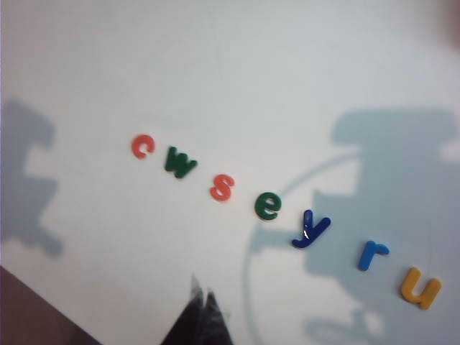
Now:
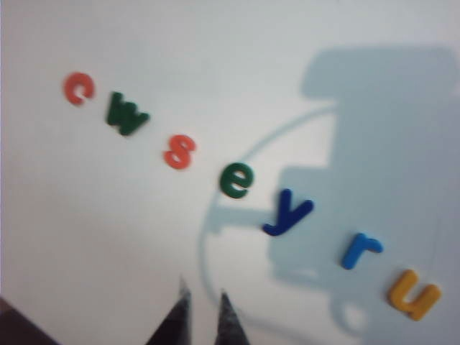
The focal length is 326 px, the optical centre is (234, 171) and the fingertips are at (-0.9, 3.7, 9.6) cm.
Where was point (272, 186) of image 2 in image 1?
[297, 209]
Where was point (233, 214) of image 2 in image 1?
[269, 235]
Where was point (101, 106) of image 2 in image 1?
[160, 157]
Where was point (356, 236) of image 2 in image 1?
[367, 243]
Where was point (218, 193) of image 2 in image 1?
[254, 217]
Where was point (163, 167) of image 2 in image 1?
[209, 201]
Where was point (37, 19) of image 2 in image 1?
[110, 98]
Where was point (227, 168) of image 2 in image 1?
[260, 197]
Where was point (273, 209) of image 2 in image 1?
[298, 227]
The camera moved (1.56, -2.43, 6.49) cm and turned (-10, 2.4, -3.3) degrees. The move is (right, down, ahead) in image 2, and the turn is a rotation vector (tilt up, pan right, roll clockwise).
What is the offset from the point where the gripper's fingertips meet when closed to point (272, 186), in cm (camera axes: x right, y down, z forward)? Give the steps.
In image 1: (297, 209)
Lens distortion: small
Without the rotation = (297, 209) rotated by (10, -2.4, 3.3) degrees = (282, 155)
Shift in y = 155 - 186 = -31 px
Pixels from centre = 155 - 171 = -16 px
Depth = (focal length * move down - pixels from centre * move ahead) / shift = (326 * (-2.43) - (-16) * 6.49) / (-31) = (-792.18 - (-103.84)) / (-31) = -688.34 / (-31) = 22.2 cm
Right of the camera = (x - centre x) * depth / focal length = (272 - 234) * 22.2 / 326 = 2.6 cm
Down from the camera = (y - centre y) * depth / focal length = (186 - 171) * 22.2 / 326 = 1.0 cm
From the fingertips = (right, down, depth) - fingertips = (2.6, 1.0, 22.2) - (-0.9, 3.7, 9.6) = (3.5, -2.7, 12.6) cm
Would closing now pinch that exact spot? no
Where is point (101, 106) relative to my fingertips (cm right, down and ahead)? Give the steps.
In image 1: (160, 157)
Lens distortion: small
Without the rotation = (160, 157) rotated by (10, -2.4, 3.3) degrees = (146, 94)
Shift in x = 146 - 101 = 45 px
Pixels from centre = 146 - 234 = -88 px
Depth = (focal length * move right - pixels from centre * move ahead) / shift = (326 * 1.56 - (-88) * 6.49) / 45 = (508.56 - (-571.12)) / 45 = 1079.68 / 45 = 24.0 cm
Right of the camera = (x - centre x) * depth / focal length = (101 - 234) * 24.0 / 326 = -9.8 cm
Down from the camera = (y - centre y) * depth / focal length = (106 - 171) * 24.0 / 326 = -4.8 cm
From the fingertips = (right, down, depth) - fingertips = (-9.8, -4.8, 24.0) - (-0.9, 3.7, 9.6) = (-8.9, -8.5, 14.4) cm
Would closing now pinch that exact spot? no
